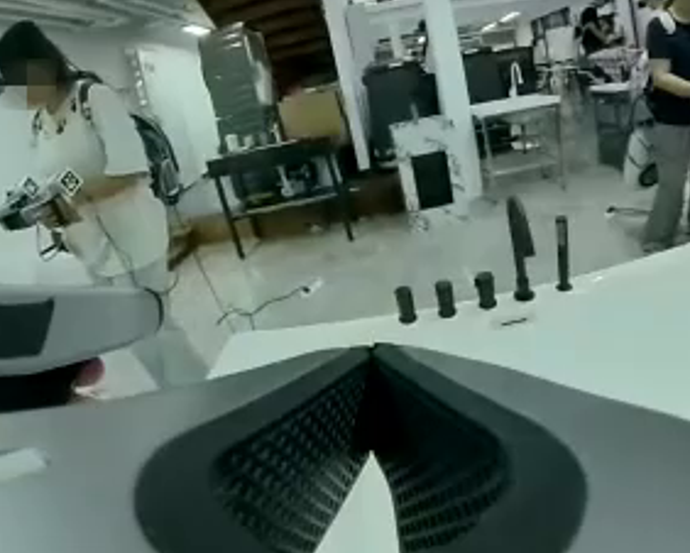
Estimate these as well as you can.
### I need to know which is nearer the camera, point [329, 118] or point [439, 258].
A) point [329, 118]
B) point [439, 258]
B

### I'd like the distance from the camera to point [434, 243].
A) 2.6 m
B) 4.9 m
A

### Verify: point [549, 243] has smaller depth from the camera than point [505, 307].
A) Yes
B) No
B

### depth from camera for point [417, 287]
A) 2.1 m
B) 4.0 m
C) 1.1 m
A

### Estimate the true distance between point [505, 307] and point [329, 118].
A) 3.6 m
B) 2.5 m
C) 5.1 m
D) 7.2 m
B

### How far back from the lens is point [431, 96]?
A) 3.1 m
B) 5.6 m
A

